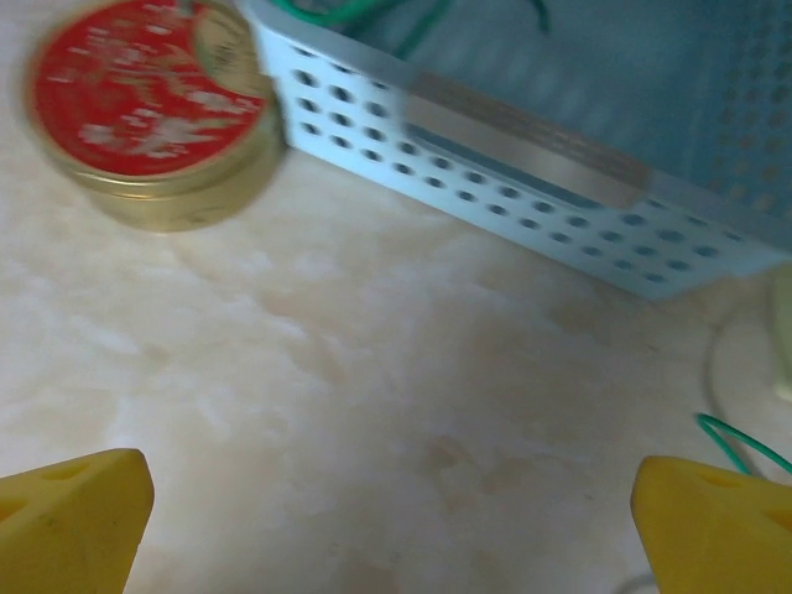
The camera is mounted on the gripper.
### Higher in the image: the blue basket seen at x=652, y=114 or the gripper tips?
The blue basket seen at x=652, y=114.

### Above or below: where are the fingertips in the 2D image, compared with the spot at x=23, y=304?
Below.

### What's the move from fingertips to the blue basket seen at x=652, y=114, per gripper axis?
Right: 14.2 centimetres, then up: 4.8 centimetres, then forward: 21.2 centimetres.

